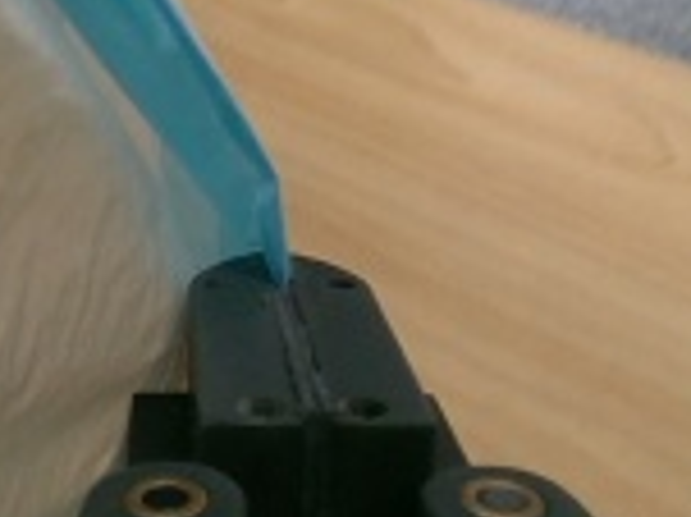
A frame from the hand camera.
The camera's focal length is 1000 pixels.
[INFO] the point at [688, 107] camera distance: 329 millimeters
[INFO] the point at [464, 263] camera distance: 283 millimeters
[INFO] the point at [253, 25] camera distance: 369 millimeters
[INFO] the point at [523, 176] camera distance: 308 millimeters
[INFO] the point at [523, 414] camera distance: 248 millimeters
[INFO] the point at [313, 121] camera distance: 329 millimeters
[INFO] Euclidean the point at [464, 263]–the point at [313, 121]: 78 millimeters
